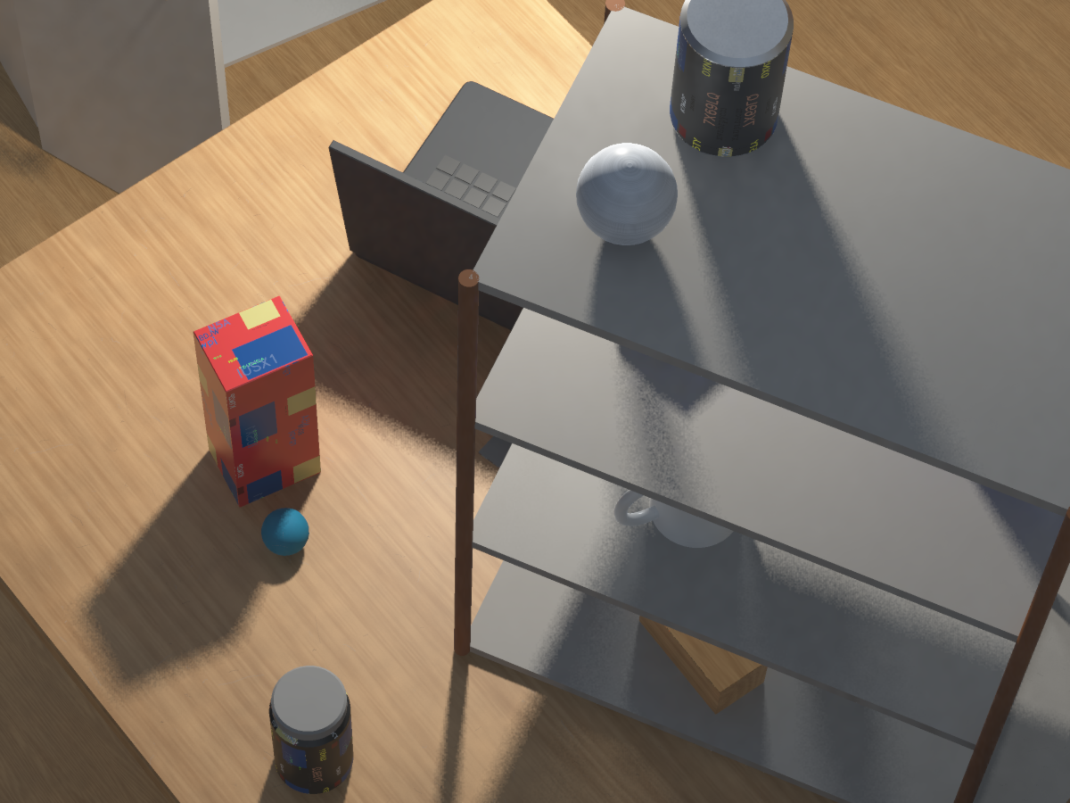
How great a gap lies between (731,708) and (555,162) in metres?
0.599

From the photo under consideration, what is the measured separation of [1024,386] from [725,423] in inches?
10.51

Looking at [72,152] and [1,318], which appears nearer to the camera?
[1,318]

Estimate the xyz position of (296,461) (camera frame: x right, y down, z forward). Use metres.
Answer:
(-0.199, 0.050, 2.503)

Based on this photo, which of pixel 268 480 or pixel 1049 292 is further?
pixel 268 480

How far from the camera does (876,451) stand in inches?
83.71

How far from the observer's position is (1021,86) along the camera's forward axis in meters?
3.641

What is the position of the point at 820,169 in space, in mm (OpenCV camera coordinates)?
(193, -157, 2021)

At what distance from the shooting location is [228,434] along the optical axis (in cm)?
242.3

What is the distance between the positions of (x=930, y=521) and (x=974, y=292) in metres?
0.200

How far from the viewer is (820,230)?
78.58 inches

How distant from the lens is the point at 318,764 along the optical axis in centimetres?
233.8

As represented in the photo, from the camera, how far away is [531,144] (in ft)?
8.855

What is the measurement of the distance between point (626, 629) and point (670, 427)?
14.64 inches

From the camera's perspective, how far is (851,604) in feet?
7.454

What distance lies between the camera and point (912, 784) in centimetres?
240.0

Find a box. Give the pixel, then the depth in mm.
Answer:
(259, 401), 2390 mm

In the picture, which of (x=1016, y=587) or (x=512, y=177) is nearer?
(x=1016, y=587)
